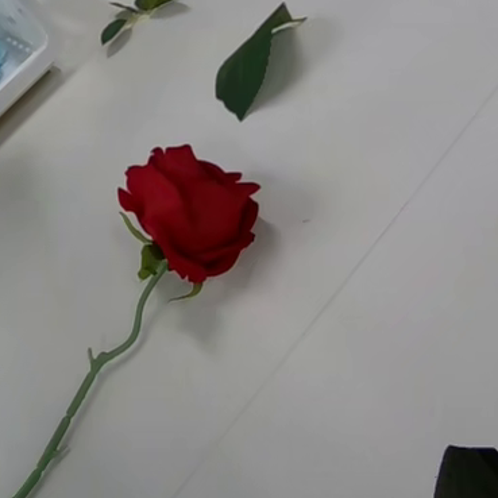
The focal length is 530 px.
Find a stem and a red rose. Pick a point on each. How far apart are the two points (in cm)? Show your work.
Stem: pixel (53, 448), depth ≈ 32.3 cm
Red rose: pixel (199, 220), depth ≈ 31.1 cm
Offset in the image plane ≈ 16.6 cm
Depth offset = 32.3 − 31.1 = 1.2 cm
Distance = √(offset in the image plane² + depth offset²) = √(16.6² + 1.2²) = 16.6 cm
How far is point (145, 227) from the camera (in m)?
0.324
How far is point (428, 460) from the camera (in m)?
0.227
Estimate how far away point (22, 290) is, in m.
0.430
